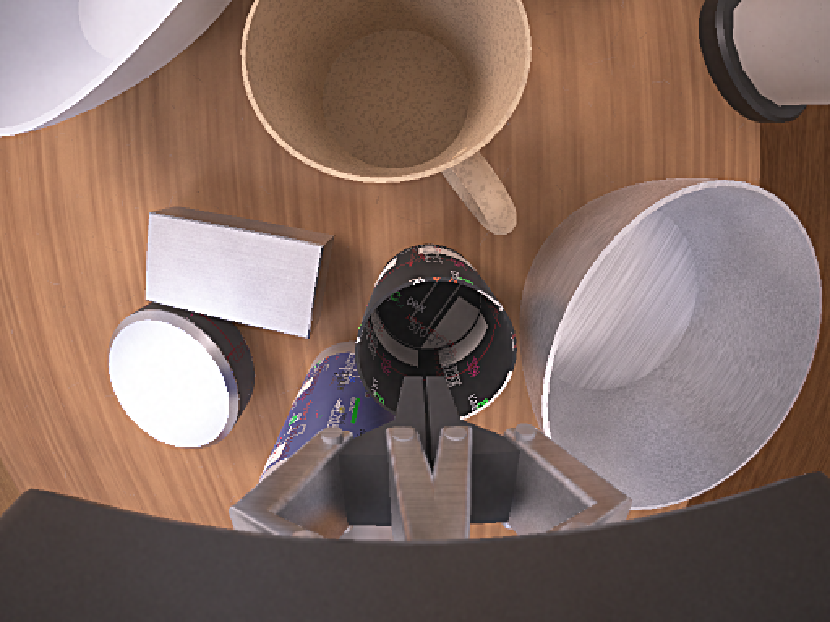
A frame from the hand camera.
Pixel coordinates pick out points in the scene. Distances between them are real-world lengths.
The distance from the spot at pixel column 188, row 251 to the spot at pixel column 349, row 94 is 10 centimeters.
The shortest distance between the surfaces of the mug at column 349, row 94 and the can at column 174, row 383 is 11 centimeters.
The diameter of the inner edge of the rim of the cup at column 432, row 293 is 5 centimeters.
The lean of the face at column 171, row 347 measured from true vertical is 90°.
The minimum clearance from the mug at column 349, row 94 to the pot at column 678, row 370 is 2 centimeters.
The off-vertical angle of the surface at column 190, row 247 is 90°.
